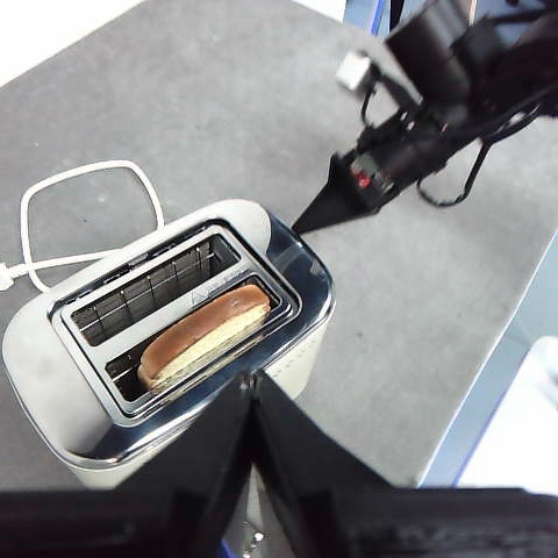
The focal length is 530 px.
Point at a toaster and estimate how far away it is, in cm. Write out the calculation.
Position in the image: (76, 342)
Edges: (25, 413), (322, 265)
Apparent size = sqrt((322 - 25)**2 + (413 - 265)**2) = 332 px
True size ~ 24.9 cm
Depth = focal length * true size / apparent size = 530 * 24.9 / 332 = 39.8 cm
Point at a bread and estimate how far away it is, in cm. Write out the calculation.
Position in the image: (213, 328)
Edges: (138, 375), (265, 294)
Apparent size = sqrt((265 - 138)**2 + (375 - 294)**2) = 151 px
True size ~ 10.7 cm
Depth = focal length * true size / apparent size = 530 * 10.7 / 151 = 37.6 cm
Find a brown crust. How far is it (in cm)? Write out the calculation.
Position in the image: (247, 297)
Edges: (141, 364), (262, 291)
Apparent size = sqrt((262 - 141)**2 + (364 - 291)**2) = 141 px
True size ~ 10.1 cm
Depth = focal length * true size / apparent size = 530 * 10.1 / 141 = 38.0 cm
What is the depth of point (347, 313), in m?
0.626
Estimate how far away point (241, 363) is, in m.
0.390
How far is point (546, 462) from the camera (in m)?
0.542
